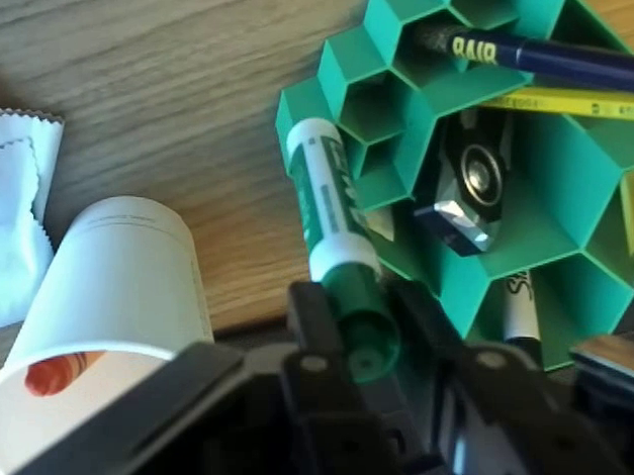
Can you tell how far the spot at (563, 26) is from the camera, in m? Just the number.
=> 0.241
Camera distance of the pen at pixel (330, 196), in m? Just the number.
=> 0.201
What's the depth to the spot at (57, 248), in m? Just the number.
=> 0.317
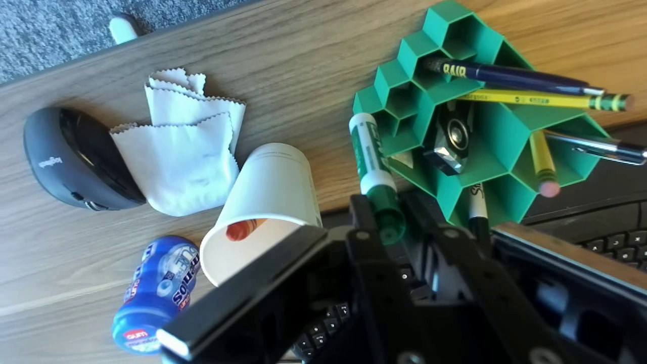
Can you tell how far the red crayon at pixel (240, 230) is from the camera, in m? Just the number.
=> 0.225
Camera distance of the dark pen at pixel (520, 78), in m? Just the number.
=> 0.191
What's the depth to the white cup at pixel (276, 177), in m? Just the number.
=> 0.261
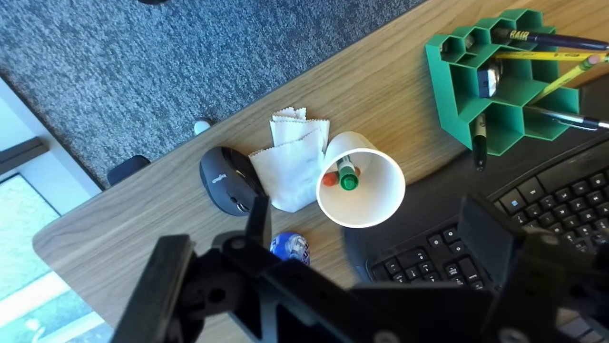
Can you tell how far the pen at pixel (348, 180) is from the camera, in m? Just the number.
=> 0.333
Camera distance of the white cup at pixel (378, 202), in m? Just the number.
=> 0.384
What's the depth to the spot at (289, 213), in m? Just the number.
=> 0.482
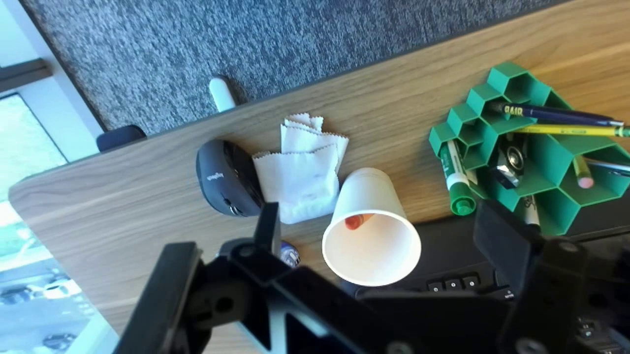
Can you tell how far the yellow pencil at pixel (565, 129) is from the camera, in m? Just the number.
=> 0.277
Camera distance of the pen at pixel (447, 164), in m? Just the number.
=> 0.325
What's the depth to the cup at pixel (366, 192), in m? Just the number.
=> 0.347
